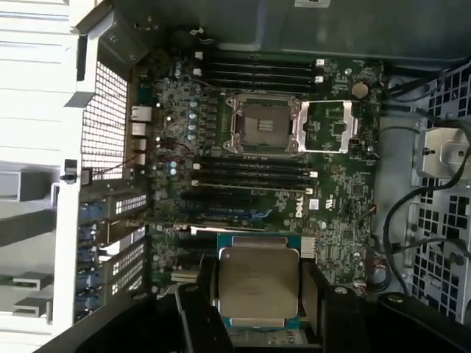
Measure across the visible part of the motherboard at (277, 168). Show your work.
Real size ≈ 29.1 cm
Endpoints: (146, 168), (374, 168)
Apparent size = 374 - 146 = 228 px
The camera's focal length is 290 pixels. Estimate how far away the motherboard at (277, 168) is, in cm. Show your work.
Depth = focal length × real size / apparent size = 290 × 29.1 / 228 = 37.0 cm
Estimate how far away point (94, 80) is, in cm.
23.6
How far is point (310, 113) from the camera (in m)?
0.366
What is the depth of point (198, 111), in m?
0.369
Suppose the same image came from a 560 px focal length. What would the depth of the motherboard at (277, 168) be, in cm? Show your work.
Depth = focal length × real size / apparent size = 560 × 29.1 / 228 = 71.5 cm
